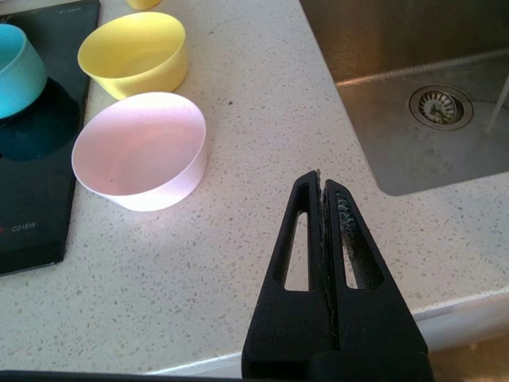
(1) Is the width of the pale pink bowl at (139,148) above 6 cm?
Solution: Yes.
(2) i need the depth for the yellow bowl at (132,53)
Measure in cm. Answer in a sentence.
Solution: The yellow bowl at (132,53) lies at roughly 45.1 cm from the camera.
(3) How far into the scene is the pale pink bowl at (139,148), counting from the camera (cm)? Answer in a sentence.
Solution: The distance from the camera to the pale pink bowl at (139,148) is 37.8 cm.
